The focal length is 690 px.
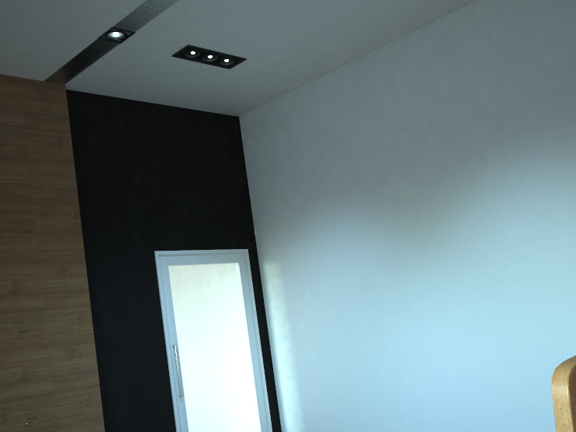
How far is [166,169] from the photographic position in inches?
285

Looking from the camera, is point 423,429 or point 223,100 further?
point 223,100

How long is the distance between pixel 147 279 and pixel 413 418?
2879 mm

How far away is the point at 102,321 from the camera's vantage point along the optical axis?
6.37m

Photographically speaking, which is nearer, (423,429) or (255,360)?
(423,429)

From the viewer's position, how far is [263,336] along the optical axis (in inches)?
300

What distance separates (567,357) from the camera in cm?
518

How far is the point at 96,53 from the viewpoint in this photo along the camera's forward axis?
6.00 m

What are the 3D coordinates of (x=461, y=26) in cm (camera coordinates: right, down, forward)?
(149, -162, 597)

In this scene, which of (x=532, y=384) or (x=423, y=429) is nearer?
(x=532, y=384)

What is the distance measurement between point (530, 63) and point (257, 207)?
3464 mm

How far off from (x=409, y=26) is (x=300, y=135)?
5.63 ft

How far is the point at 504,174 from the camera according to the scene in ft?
18.5

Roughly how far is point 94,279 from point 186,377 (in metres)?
1.35

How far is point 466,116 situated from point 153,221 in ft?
10.5

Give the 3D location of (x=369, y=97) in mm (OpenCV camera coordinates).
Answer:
(785, -1133, 6692)

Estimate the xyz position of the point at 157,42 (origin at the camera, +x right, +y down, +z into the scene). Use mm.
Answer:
(-1076, -1434, 5923)

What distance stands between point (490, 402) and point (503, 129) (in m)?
2.28

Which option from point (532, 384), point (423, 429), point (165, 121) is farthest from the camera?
point (165, 121)

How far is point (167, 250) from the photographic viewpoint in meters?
7.03

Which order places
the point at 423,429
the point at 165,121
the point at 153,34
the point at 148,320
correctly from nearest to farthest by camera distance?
the point at 153,34
the point at 423,429
the point at 148,320
the point at 165,121

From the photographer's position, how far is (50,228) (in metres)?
6.14

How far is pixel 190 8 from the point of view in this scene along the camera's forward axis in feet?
17.8
